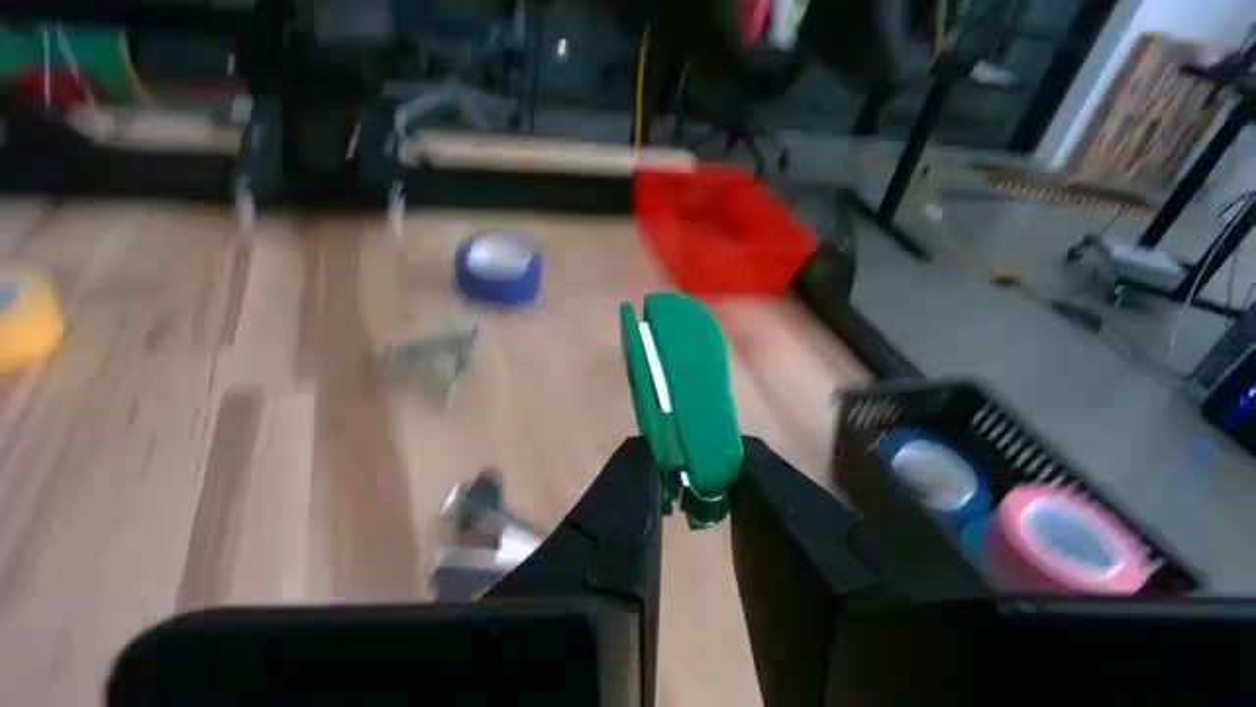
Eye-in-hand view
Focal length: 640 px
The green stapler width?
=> 16 mm, roughly.
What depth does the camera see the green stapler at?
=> Roughly 102 mm from the viewpoint.
